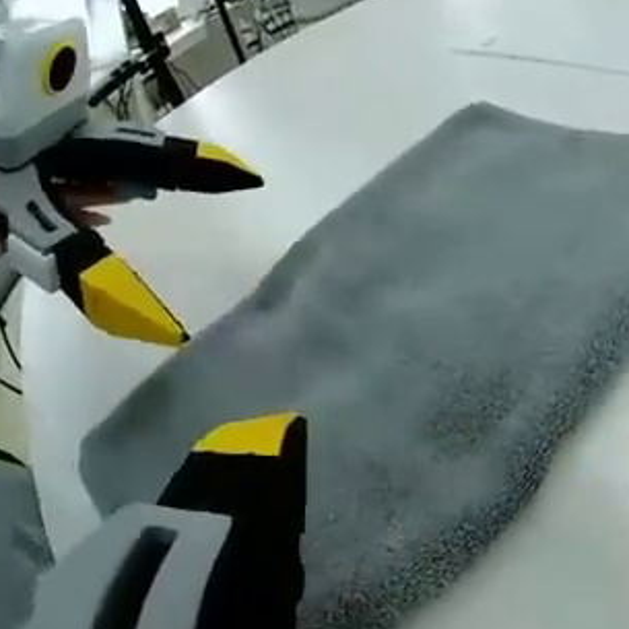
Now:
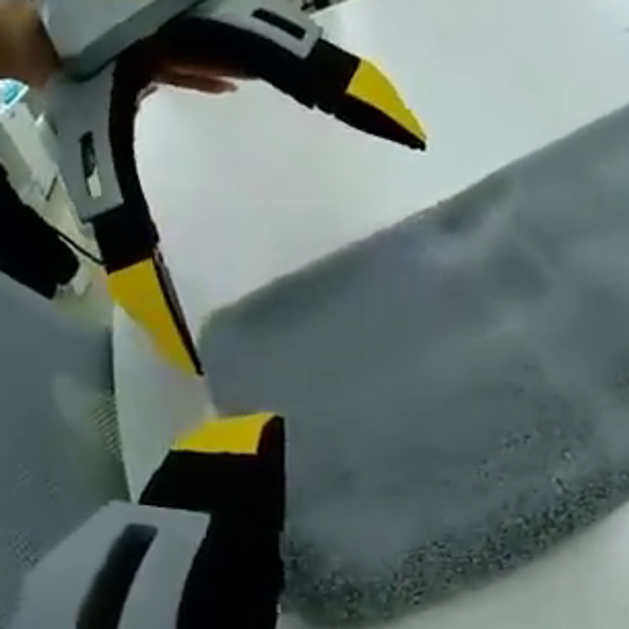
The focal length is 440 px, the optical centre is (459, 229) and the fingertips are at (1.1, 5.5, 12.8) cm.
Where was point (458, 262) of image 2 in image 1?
[271, 339]
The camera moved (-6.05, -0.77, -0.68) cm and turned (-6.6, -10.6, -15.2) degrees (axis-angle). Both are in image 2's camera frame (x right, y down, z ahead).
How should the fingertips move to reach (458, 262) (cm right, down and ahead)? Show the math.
Match in image 1: (271, 339)
Lens distortion: too large to triangulate
Depth by eye ≈ 21.9 cm
Right of the camera = (x − centre x) × depth / focal length = (458 − 459) × 21.9 / 440 = 0.0 cm
Down from the camera = (y − centre y) × depth / focal length = (262 − 229) × 21.9 / 440 = 1.6 cm
From the fingertips = (right, down, depth) − fingertips = (0.0, 1.6, 21.9) − (1.1, 5.5, 12.8) = (-1.1, -3.9, 9.1) cm
If I closed now, would that point be between the fingertips? no
